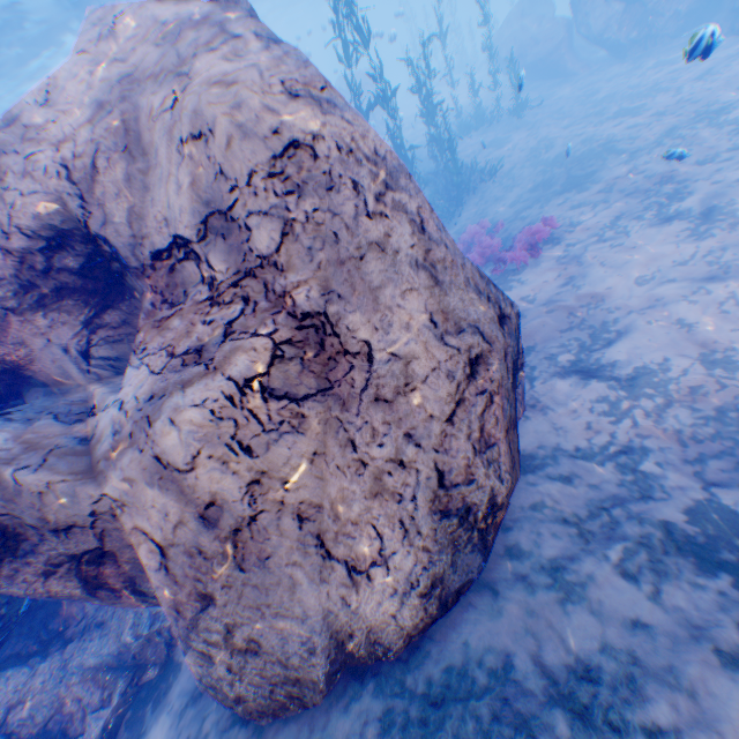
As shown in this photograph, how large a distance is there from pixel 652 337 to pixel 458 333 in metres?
5.40

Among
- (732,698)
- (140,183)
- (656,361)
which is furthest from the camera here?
(656,361)

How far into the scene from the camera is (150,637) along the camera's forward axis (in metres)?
5.29

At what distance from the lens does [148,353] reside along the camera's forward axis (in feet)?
11.5

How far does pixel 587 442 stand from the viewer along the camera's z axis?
525 centimetres

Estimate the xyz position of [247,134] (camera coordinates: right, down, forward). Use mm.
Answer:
(-962, -1856, 2918)

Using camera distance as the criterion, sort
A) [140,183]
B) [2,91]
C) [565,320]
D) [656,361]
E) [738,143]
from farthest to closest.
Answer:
[2,91] → [738,143] → [565,320] → [656,361] → [140,183]

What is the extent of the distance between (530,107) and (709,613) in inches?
909

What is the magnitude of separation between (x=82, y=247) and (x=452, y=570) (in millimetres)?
4995

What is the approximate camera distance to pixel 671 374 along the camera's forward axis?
5895 millimetres

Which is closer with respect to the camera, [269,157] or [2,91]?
[269,157]

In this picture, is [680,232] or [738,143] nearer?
[680,232]

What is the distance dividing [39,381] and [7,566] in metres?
1.99

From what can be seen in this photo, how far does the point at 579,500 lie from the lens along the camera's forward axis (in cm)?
435

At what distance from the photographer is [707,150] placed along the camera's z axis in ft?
33.1

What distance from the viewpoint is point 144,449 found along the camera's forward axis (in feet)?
9.71

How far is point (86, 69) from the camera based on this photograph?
375cm

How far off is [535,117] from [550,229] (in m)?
12.1

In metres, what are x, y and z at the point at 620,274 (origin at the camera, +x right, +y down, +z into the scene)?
(5.42, -2.06, 7.98)

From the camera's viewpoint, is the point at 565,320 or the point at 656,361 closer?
the point at 656,361

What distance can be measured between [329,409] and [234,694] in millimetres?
2581

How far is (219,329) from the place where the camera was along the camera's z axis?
3172 mm

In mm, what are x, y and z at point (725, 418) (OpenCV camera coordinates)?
(4930, 679, 5113)
